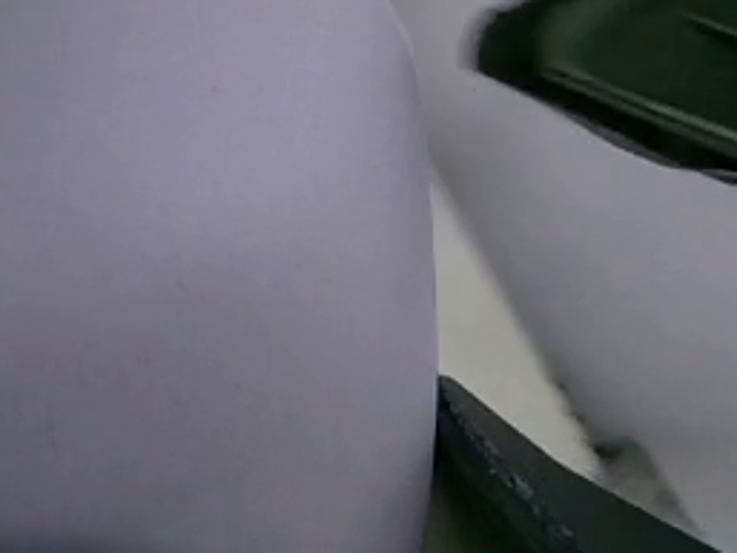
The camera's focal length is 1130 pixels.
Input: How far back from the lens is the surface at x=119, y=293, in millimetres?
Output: 99 mm
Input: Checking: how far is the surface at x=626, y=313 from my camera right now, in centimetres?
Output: 85.2 cm
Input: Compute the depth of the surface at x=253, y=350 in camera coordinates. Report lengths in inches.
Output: 4.0 in
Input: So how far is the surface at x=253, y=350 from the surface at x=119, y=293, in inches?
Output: 0.5 in
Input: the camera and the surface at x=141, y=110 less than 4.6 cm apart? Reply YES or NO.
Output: NO
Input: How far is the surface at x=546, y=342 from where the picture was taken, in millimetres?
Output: 899 mm
